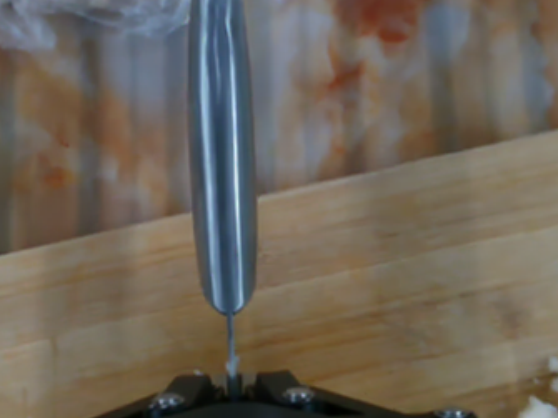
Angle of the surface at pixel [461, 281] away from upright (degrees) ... 89°
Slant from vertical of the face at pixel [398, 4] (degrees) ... 90°
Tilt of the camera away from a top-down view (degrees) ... 11°
